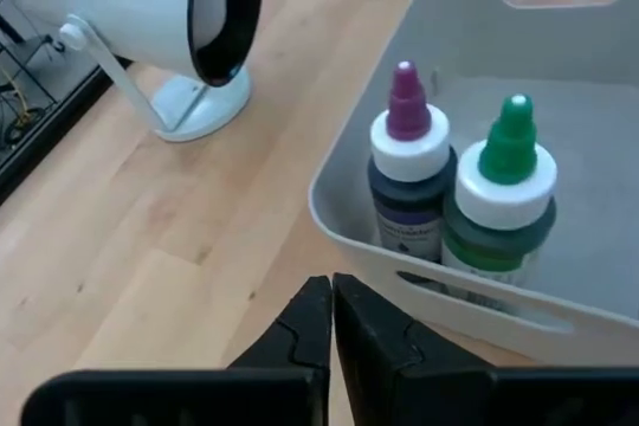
The green cap — how wide is it in reality? Measure in centimetres. Reply in plain English.
Close to 1.2 centimetres.
what length is the green cap
Measure in centimetres. Reply in plain English.
I'd put the green cap at 2.4 centimetres.
Seen from the camera, which is farther off, the purple-capped bottle or the green cap? Reply in plain English.
The purple-capped bottle is farther.
What is the true 3D distance from the purple-capped bottle at (x=413, y=161) to the green cap at (x=508, y=155)? Measure in centimetres. Reply in plain English.
approx 3.1 centimetres
